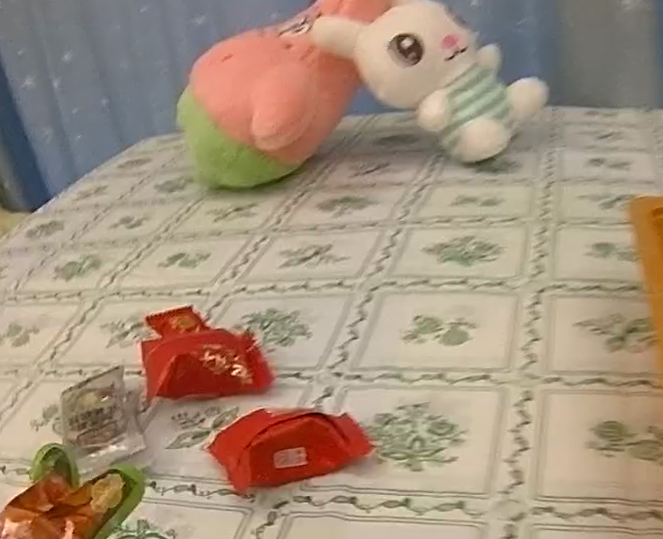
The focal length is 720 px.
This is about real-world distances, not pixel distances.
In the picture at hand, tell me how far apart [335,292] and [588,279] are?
0.150 m

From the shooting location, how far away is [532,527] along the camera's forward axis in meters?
0.256

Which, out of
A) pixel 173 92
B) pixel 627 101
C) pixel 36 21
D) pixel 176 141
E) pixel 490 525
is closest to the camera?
pixel 490 525

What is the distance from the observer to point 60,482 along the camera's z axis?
0.663ft

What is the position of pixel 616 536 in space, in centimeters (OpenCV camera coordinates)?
(10.6, 9.7, 24.4)

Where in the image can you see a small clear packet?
(100, 416)

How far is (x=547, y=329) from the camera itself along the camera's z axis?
0.375 meters

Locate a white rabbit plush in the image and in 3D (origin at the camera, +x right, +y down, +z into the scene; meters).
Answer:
(437, 65), at (0.082, -0.170, 0.584)

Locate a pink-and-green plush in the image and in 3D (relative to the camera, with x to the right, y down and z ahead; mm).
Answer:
(272, 103), at (-47, -129, 557)

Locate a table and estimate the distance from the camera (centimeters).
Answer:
[428,308], 41.1 centimeters

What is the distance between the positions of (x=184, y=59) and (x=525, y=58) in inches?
20.44

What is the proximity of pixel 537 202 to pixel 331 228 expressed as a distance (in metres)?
0.148

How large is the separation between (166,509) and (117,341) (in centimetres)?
16.7

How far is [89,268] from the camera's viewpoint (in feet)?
1.812

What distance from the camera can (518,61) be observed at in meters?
0.864

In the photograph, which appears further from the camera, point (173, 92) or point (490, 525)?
point (173, 92)

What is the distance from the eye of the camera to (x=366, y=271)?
460 millimetres

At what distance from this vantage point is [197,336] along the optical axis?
1.225ft

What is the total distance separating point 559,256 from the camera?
0.435 metres

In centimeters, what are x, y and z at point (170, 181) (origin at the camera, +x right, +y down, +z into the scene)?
(-15.9, -9.1, 71.7)

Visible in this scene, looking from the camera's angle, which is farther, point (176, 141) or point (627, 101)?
point (176, 141)
